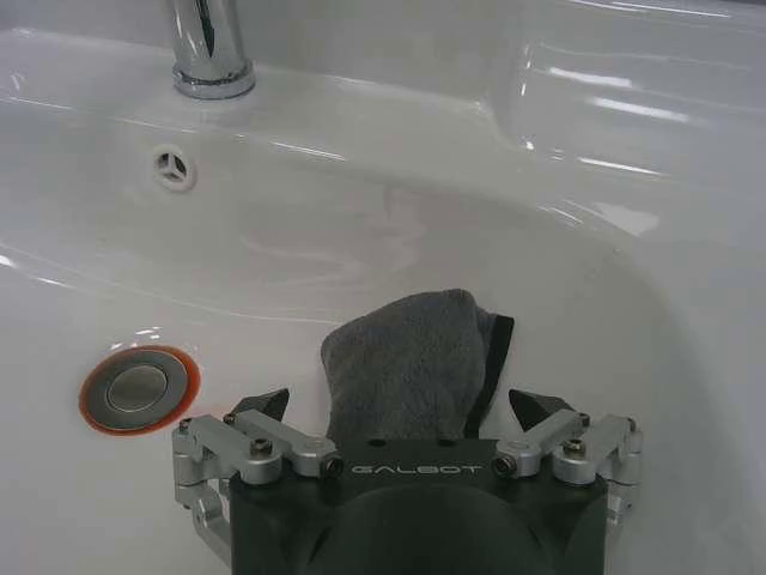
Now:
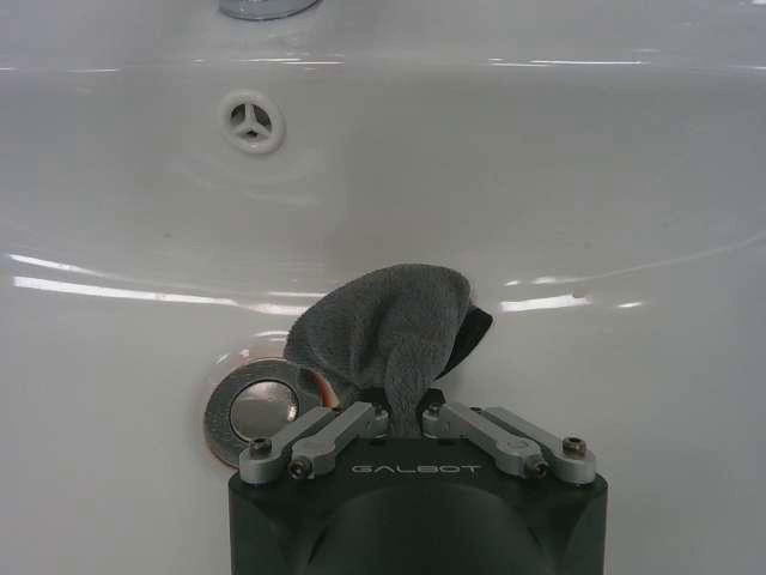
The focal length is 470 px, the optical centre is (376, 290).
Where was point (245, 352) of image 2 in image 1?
[135, 345]
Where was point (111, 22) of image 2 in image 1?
[91, 79]
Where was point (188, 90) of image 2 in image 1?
[132, 136]
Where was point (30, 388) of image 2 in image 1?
out of view
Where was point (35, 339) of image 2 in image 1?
out of view
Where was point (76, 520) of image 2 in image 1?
out of view
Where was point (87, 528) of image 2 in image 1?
out of view
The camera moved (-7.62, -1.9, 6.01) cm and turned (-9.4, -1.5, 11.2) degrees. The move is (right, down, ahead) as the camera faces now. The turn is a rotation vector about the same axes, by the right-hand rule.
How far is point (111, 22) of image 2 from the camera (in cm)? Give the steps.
In image 1: (91, 79)
Lens distortion: small
Corrected for the turn = (91, 79) rotated by (9.4, 1.5, -11.2) degrees = (40, 48)
Disparity in x = 40 - 111 = -71 px
Pixels from centre = 40 - 376 = -336 px
Depth = (focal length * move right - pixels from centre * move ahead) / disparity = (470 * (-7.62) - (-336) * 6.01) / (-71) = (-3581.4 - (-2019.36)) / (-71) = -1562.04 / (-71) = 22.0 cm
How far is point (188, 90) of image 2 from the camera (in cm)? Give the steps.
In image 1: (132, 136)
Lens distortion: small
Corrected for the turn = (132, 136) rotated by (9.4, 1.5, -11.2) degrees = (99, 102)
Disparity in x = 99 - 188 = -89 px
Pixels from centre = 99 - 376 = -277 px
Depth = (focal length * move right - pixels from centre * move ahead) / disparity = (470 * (-7.62) - (-277) * 6.01) / (-89) = (-3581.4 - (-1664.77)) / (-89) = -1916.63 / (-89) = 21.5 cm
